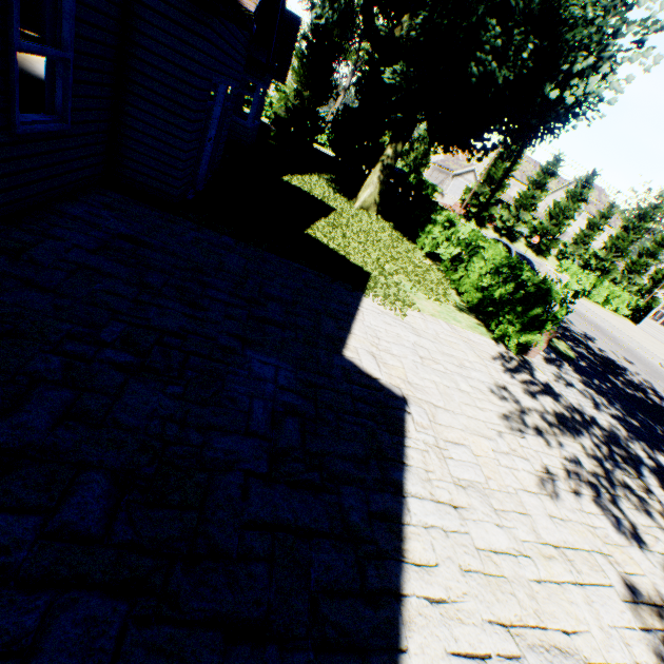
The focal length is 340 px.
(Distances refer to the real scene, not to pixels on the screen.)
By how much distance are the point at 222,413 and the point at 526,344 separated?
298 inches

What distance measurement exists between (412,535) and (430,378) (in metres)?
2.80

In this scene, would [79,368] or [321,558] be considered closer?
[321,558]

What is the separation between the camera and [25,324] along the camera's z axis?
299 cm

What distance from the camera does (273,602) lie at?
2126 millimetres

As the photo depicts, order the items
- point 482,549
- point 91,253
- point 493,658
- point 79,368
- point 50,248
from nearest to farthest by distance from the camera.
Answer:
point 493,658, point 79,368, point 482,549, point 50,248, point 91,253

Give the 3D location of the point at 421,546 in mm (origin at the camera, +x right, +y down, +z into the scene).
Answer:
(767, 1847, 2894)

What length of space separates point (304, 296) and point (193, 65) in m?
4.03

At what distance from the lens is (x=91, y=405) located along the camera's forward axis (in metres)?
2.65

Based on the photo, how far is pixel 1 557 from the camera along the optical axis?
1781mm

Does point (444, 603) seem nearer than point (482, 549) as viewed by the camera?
Yes

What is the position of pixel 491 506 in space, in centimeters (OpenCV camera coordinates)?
(174, 190, 366)

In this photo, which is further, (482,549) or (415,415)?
(415,415)

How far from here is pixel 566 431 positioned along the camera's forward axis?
6.00m

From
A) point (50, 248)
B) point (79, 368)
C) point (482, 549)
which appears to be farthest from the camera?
point (50, 248)

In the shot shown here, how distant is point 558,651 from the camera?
2661 mm

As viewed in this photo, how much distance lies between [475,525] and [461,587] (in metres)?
0.73

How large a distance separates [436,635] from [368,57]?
23.2 m

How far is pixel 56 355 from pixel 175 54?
5.14 meters

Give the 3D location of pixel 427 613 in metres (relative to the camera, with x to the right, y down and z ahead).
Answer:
(0.70, 2.07, 2.47)

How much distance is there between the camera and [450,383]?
5.57 m

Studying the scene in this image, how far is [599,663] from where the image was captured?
8.96ft

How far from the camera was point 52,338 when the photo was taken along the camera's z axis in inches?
117
